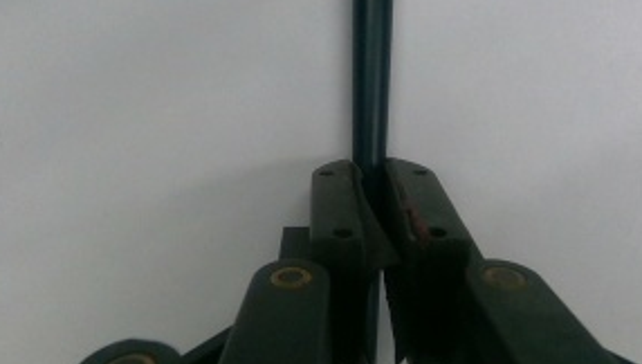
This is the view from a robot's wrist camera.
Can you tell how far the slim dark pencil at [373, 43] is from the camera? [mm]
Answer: 100 mm
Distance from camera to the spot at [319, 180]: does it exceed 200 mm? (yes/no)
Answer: No
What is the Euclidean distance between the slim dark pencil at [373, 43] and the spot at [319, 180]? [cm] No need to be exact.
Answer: 3 cm
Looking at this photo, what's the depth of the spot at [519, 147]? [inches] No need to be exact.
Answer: 4 in
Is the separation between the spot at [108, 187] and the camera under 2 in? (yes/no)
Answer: No
